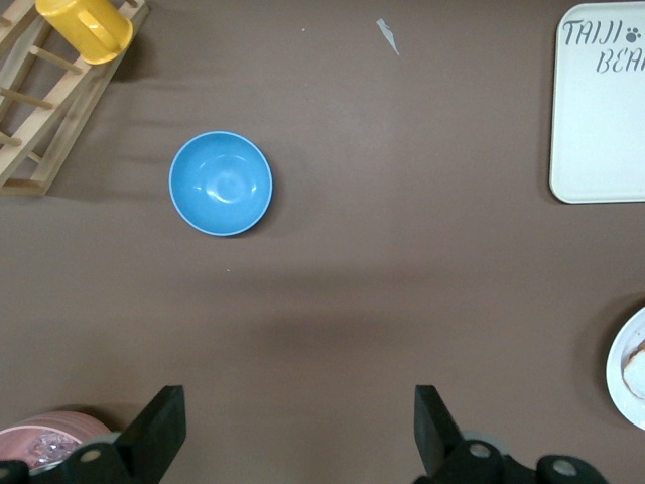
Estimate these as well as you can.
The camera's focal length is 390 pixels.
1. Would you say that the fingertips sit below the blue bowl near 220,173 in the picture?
Yes.
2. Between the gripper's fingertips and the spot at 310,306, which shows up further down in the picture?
The gripper's fingertips.
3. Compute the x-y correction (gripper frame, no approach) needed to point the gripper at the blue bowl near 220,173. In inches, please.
5.4 in to the left; 5.1 in up.
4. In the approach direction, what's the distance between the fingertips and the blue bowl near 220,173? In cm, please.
~38.8 cm.
